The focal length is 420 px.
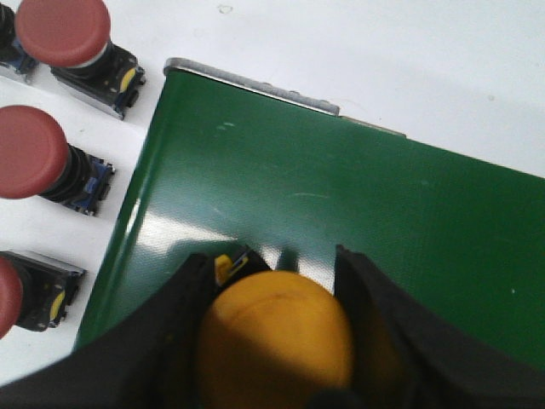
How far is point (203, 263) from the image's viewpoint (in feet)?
0.379

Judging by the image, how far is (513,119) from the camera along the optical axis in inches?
10.85

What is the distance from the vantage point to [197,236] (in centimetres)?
17.3

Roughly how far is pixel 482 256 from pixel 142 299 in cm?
14.5

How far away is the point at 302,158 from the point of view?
0.601ft

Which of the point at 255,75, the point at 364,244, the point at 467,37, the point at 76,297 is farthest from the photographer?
the point at 467,37

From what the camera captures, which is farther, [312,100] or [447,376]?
[312,100]

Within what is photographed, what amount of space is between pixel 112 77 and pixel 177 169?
71 mm

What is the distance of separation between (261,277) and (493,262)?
125 millimetres

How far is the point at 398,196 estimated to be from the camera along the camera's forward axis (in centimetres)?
18.5

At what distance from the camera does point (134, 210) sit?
6.83 inches

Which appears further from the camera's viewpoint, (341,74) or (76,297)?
(341,74)

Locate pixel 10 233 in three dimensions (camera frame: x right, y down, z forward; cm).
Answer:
(-14.5, 2.6, 23.2)

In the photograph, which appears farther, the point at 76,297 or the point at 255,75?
the point at 255,75

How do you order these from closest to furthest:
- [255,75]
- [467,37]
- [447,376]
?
[447,376] → [255,75] → [467,37]

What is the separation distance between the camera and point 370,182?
7.26 inches

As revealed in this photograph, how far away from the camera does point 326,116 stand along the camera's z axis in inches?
7.36

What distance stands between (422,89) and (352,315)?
0.667 ft

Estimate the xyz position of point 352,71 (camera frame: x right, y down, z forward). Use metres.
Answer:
(0.051, -0.074, 0.270)

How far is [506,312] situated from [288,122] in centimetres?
12.5

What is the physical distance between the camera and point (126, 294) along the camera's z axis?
0.166 m

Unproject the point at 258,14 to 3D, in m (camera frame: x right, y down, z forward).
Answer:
(-0.009, -0.110, 0.270)
